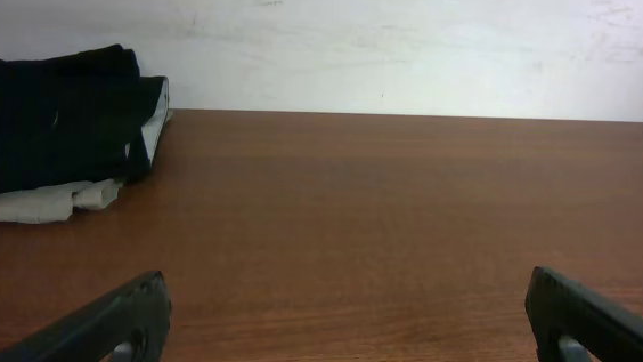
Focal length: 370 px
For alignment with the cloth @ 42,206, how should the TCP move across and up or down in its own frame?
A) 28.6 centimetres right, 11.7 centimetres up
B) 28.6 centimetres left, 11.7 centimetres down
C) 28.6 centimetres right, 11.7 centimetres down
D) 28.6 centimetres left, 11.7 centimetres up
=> B
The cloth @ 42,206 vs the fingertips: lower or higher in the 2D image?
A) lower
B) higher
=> B
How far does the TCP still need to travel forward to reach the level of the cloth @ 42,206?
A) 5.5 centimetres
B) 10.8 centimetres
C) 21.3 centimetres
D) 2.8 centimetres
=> C
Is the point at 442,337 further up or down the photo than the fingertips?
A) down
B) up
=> A
